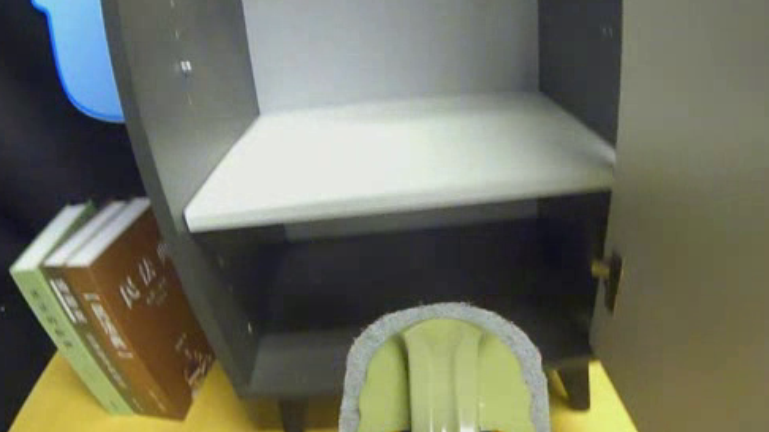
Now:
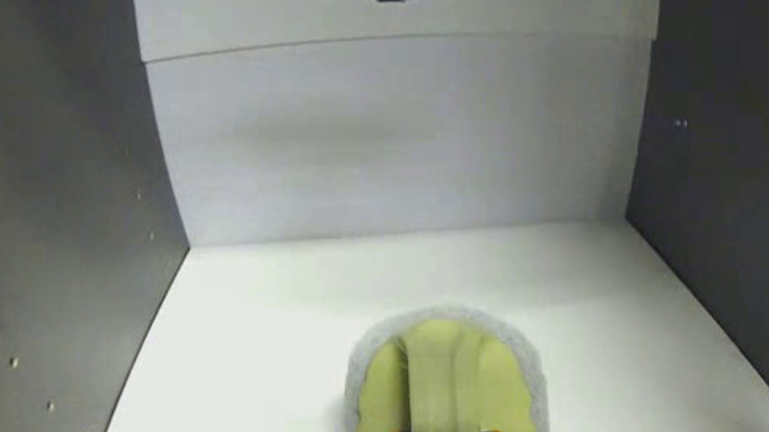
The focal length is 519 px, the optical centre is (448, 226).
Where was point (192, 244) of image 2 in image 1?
[262, 111]
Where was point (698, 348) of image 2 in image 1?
[560, 128]
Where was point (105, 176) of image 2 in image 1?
[227, 52]
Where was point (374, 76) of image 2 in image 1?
[374, 6]
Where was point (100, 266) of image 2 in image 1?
[223, 93]
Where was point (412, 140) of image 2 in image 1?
[397, 41]
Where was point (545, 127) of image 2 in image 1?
[475, 32]
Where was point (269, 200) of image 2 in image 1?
[314, 81]
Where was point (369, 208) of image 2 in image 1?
[374, 84]
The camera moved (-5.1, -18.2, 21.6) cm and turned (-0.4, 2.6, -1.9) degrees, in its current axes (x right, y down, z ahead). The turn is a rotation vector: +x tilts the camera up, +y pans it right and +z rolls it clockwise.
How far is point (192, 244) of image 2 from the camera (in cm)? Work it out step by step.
Match in image 1: (262, 111)
Lens distortion: too large to triangulate
Depth ≈ 35.3 cm
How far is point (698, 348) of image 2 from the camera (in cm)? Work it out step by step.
Match in image 1: (560, 128)
Lens distortion: too large to triangulate
Depth ≈ 25.6 cm
